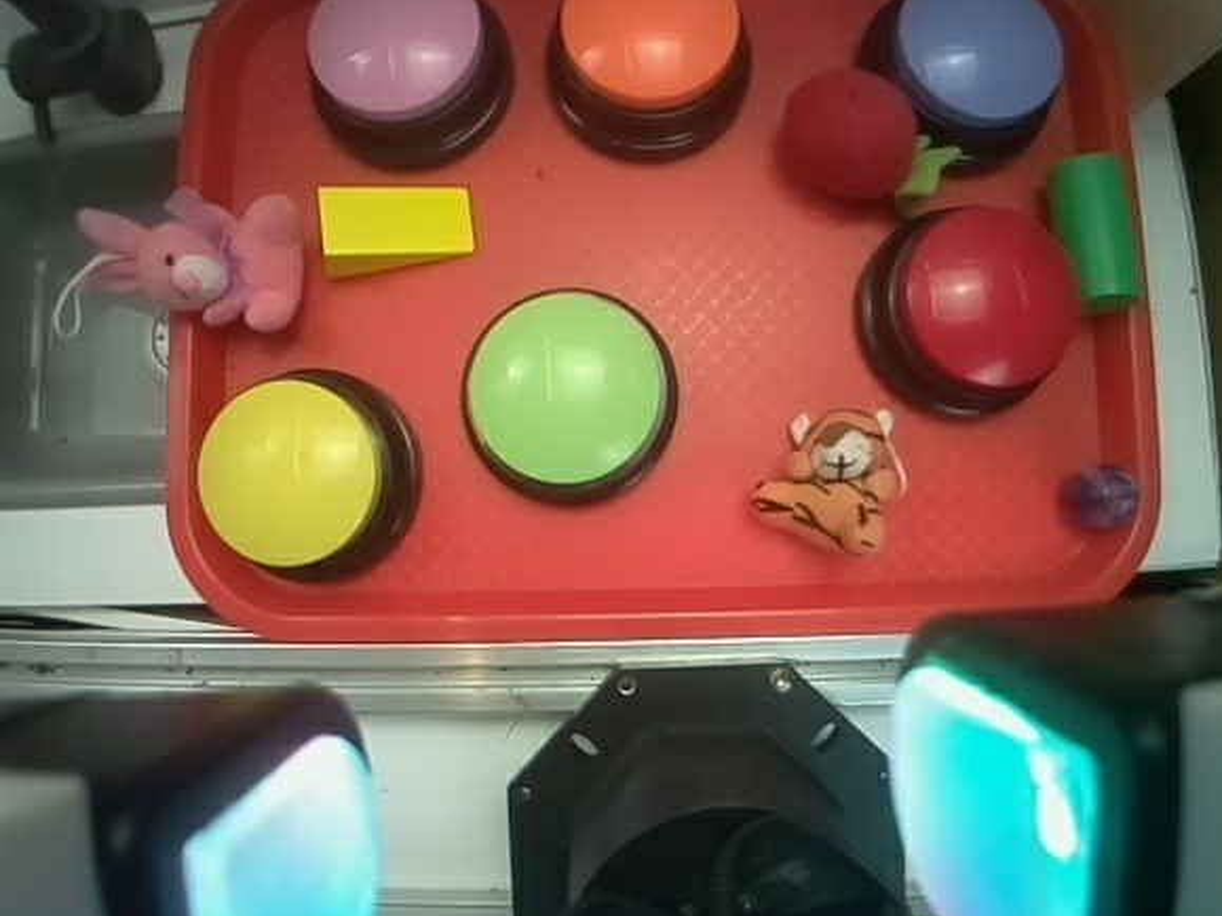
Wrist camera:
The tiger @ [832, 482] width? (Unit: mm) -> approx. 42 millimeters
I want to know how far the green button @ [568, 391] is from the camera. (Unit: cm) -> approx. 25.3 centimeters
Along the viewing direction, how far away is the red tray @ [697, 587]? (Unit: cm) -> approx. 28.8 centimeters
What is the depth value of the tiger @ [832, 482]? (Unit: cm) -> approx. 26.5 centimeters
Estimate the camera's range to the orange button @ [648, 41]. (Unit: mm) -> approx. 261 millimeters
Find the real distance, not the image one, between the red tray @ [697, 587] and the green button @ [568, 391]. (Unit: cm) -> approx. 9.7 centimeters
